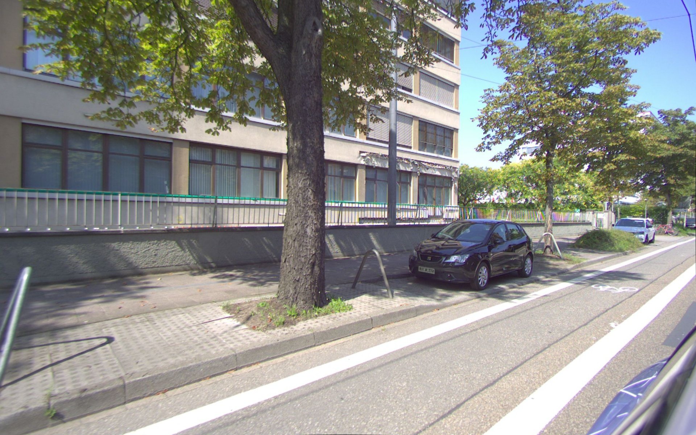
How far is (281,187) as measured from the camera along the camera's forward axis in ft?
66.8

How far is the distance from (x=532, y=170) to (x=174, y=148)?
36562 millimetres

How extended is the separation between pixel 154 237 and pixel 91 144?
1011cm

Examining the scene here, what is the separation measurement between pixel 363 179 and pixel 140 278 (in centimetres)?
1834

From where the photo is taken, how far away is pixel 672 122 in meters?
28.8

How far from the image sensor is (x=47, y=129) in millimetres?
13845

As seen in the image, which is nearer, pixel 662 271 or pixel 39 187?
pixel 662 271

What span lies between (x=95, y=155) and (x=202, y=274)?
35.4 ft

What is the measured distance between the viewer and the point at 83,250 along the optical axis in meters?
6.90

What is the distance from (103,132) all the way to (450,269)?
48.3 ft

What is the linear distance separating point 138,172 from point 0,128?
178 inches

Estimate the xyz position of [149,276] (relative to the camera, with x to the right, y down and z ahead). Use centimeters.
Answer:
(-407, 127, 757)

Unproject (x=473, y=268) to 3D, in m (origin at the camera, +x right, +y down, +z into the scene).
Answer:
(2.68, 1.09, 7.41)

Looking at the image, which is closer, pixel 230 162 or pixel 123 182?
pixel 123 182

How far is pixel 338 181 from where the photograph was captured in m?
23.6

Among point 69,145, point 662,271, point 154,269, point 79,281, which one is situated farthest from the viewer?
point 69,145

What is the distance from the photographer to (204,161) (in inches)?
695

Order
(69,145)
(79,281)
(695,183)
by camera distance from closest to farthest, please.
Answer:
(79,281) → (69,145) → (695,183)

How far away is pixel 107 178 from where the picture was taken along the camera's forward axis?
15111mm

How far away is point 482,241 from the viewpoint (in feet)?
25.7

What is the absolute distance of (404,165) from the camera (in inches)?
1068

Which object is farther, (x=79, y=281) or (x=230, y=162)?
(x=230, y=162)

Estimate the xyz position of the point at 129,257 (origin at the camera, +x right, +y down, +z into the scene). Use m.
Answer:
(-4.41, 0.88, 7.41)
